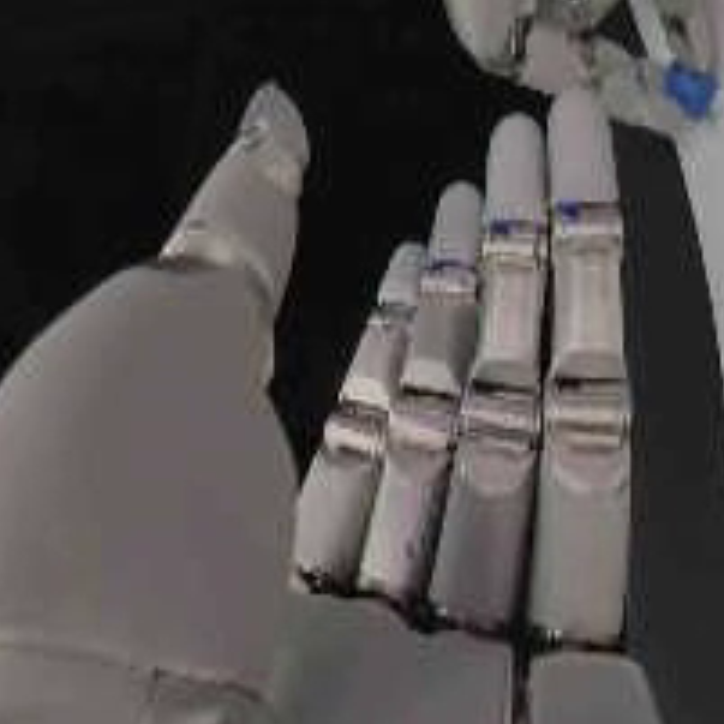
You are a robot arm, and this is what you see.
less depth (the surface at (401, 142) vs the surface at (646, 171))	The surface at (646, 171).
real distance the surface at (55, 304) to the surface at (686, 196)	71.1 centimetres.
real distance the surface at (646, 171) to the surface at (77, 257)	68.5 centimetres.
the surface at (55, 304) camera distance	59.2 centimetres.
